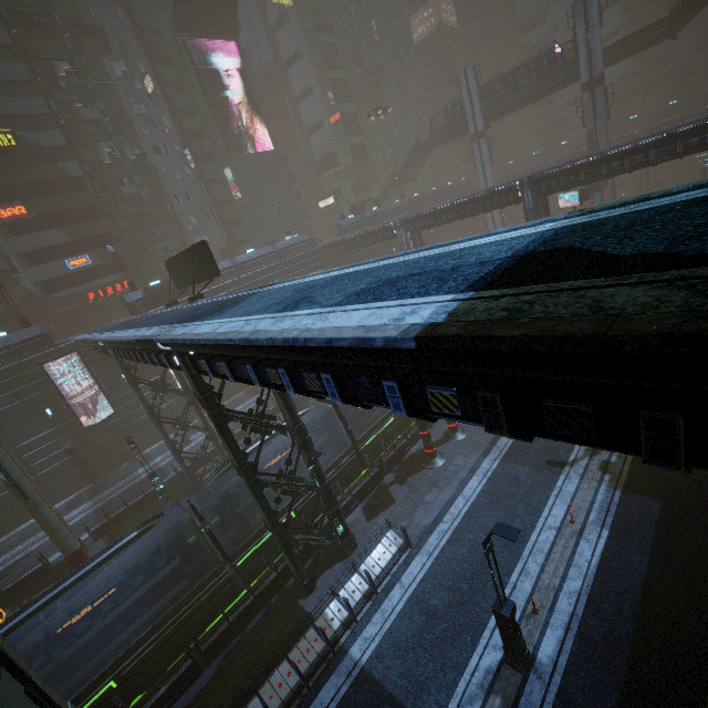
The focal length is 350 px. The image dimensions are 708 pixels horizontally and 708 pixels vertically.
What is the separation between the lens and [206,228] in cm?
5000

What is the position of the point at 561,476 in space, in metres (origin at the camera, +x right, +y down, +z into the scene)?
(9.38, 5.53, 16.00)

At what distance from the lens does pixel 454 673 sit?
35.3 ft

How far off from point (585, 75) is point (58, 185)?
2340 inches

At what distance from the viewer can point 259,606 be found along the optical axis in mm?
14766

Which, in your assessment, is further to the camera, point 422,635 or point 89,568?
point 89,568

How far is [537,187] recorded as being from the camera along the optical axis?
1126 inches

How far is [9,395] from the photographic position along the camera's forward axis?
27938 mm

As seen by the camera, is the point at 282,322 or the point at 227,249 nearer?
the point at 282,322

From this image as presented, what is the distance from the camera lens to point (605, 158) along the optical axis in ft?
81.4

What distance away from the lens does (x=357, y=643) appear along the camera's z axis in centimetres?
1243

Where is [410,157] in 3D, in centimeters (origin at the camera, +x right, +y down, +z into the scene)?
(982, -3384, 6100)

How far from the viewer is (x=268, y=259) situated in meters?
43.2

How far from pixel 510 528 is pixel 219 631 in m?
12.4

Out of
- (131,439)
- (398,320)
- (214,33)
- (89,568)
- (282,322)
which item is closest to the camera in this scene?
(398,320)

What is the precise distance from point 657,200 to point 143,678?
20.5m

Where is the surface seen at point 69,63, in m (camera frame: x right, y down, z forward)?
(-31.86, -32.48, 39.59)

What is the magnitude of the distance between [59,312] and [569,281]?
50.5 metres

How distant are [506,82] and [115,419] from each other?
215 ft

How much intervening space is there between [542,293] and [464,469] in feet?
56.4

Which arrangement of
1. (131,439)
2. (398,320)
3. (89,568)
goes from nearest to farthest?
(398,320) < (89,568) < (131,439)

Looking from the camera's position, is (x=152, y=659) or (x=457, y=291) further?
(x=152, y=659)

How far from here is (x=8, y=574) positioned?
23094 millimetres
